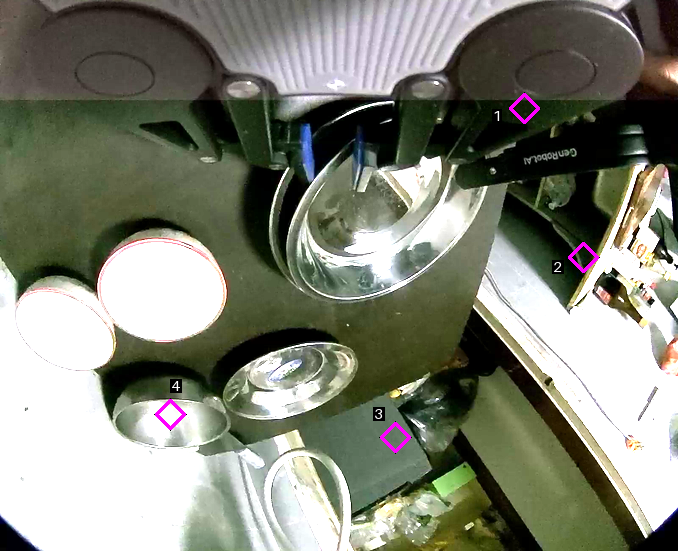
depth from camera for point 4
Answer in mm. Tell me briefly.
Around 281 mm.
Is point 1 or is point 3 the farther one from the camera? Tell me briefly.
Farther: point 3
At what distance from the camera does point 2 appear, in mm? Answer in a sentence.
Its depth is about 831 mm.
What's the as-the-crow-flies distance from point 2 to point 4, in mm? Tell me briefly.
Estimated: 1192 mm.
